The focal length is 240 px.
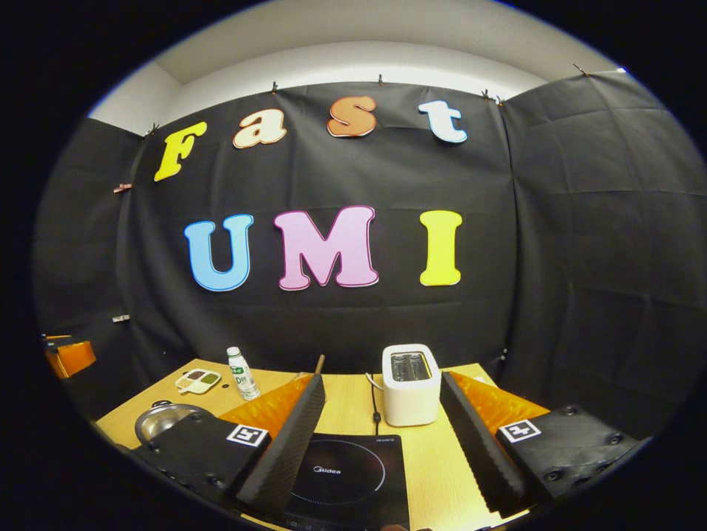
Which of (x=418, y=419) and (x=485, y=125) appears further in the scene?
(x=485, y=125)

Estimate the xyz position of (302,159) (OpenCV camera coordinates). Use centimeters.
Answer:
(-20.9, -46.3, 81.9)

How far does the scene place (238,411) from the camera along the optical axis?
0.084 m

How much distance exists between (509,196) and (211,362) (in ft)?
5.089

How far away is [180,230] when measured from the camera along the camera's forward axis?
79.9 centimetres

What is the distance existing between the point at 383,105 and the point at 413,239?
0.693 meters

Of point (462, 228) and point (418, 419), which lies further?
point (462, 228)

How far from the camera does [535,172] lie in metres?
0.705

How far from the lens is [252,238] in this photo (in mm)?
844

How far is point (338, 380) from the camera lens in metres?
0.709

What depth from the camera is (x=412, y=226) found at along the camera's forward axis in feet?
2.749

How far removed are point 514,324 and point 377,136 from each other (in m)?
1.094

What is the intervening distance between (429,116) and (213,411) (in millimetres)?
1490

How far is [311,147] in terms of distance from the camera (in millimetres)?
814

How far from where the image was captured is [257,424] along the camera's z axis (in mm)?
77

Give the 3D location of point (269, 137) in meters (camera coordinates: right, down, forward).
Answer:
(-0.365, -0.601, 0.806)

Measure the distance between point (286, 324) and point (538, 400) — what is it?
1.133m

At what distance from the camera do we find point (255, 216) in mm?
836

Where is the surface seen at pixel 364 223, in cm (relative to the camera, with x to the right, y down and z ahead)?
(3.9, -17.1, 84.1)

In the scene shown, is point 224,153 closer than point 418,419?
No

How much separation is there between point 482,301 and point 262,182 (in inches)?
40.73
